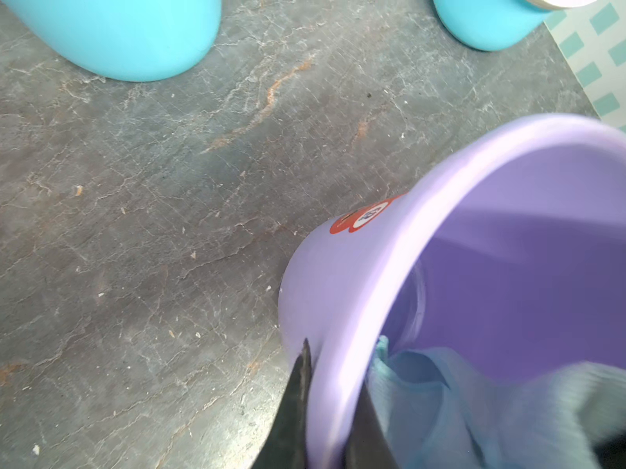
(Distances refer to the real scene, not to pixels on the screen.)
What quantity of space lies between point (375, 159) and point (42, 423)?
37.4 cm

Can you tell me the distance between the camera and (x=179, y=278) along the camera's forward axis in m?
0.248

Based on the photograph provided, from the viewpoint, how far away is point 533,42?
42.5 cm

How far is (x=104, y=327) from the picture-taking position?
0.230 meters

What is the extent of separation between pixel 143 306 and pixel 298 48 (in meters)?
0.314

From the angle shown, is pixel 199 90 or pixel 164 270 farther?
pixel 199 90

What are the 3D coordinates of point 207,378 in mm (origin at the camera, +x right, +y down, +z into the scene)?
(-93, 120, 239)

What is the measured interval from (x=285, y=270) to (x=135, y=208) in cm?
15.0

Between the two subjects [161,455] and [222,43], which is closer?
[161,455]

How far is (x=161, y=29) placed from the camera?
0.221 m

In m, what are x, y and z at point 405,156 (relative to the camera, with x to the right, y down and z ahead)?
(0.117, -0.092, 0.324)

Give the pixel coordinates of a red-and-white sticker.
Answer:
(368, 213)

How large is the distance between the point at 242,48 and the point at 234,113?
79 millimetres

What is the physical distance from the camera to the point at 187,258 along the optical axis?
0.828ft

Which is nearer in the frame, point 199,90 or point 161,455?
point 161,455

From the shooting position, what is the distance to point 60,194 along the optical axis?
240 millimetres

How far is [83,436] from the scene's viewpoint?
215 mm

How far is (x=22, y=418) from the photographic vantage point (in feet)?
0.689
